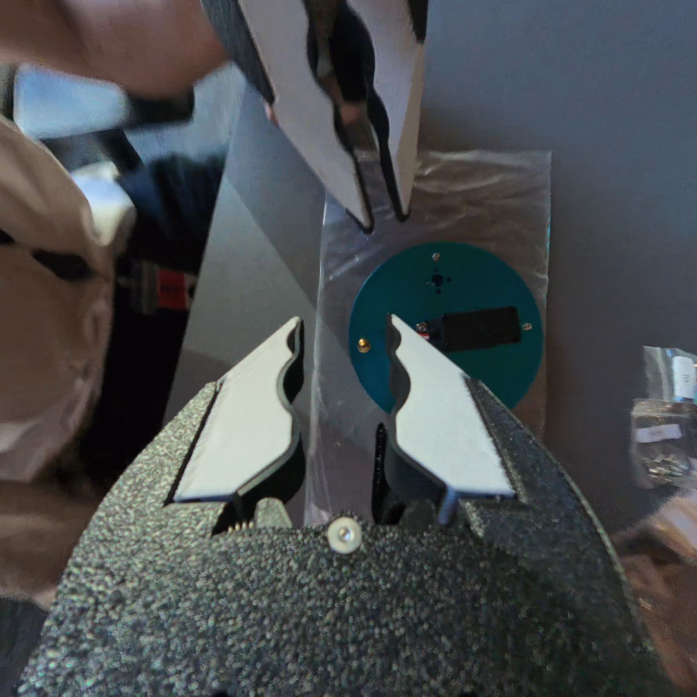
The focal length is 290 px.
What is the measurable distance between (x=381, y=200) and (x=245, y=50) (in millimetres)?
133

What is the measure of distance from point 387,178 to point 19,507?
1.579 feet

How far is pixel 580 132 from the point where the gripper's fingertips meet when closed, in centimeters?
25.0

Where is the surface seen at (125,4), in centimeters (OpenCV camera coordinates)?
(-18.0, -27.7, 23.6)

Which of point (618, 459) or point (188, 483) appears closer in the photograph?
point (188, 483)

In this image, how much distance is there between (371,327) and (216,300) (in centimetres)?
13.6

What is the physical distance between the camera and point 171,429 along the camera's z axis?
76mm

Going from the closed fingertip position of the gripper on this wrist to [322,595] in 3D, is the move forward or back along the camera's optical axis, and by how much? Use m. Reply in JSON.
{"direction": "back", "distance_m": 0.108}

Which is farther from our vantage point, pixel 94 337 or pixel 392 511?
pixel 94 337

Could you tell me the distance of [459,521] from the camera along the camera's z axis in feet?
0.204

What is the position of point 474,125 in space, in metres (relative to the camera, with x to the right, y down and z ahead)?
(0.101, -0.178, 0.233)

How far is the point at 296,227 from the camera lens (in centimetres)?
23.8

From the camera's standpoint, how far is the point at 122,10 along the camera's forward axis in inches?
9.41

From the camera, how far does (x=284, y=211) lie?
23.9 centimetres

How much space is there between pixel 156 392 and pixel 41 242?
192 mm

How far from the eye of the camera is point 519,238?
0.227m

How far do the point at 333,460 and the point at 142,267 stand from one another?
33.9 cm

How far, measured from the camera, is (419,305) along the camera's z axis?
0.607 feet

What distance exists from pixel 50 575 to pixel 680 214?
25.78 inches

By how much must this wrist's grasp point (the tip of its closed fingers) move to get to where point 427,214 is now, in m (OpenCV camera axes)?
(0.063, -0.092, 0.080)

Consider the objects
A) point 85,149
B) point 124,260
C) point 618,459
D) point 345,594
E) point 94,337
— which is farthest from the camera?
point 85,149

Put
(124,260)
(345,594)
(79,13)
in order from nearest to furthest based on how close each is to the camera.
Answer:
(345,594) < (79,13) < (124,260)

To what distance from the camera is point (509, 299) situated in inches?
7.20

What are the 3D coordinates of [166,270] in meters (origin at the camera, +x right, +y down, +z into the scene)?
(-0.240, -0.102, 0.385)

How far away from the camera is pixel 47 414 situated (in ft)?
1.012

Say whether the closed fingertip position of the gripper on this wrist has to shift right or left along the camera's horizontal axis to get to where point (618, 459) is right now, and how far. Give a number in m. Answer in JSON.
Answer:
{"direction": "right", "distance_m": 0.198}

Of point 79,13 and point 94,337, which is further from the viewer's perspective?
point 94,337
